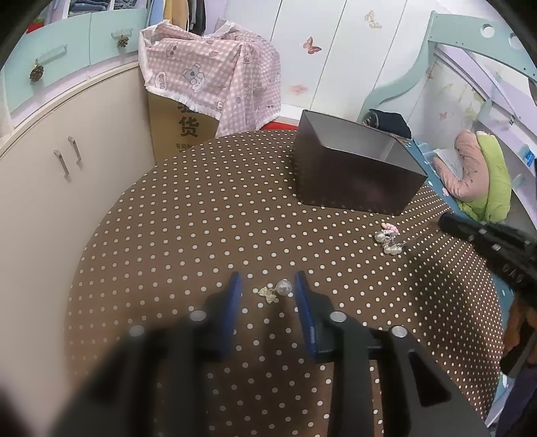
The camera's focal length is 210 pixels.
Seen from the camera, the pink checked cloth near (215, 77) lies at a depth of 23 in.
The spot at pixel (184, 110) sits 30 in from the camera.
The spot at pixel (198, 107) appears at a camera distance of 26 in.
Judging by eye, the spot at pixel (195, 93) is 25 in from the camera.
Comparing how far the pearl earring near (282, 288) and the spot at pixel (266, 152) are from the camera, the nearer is the pearl earring near (282, 288).
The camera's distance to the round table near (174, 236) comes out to 6 in.
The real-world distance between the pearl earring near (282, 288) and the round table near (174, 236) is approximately 4 in.
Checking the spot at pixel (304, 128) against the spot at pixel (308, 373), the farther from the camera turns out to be the spot at pixel (304, 128).
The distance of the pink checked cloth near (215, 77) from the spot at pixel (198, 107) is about 5 in.
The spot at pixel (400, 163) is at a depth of 9 in.
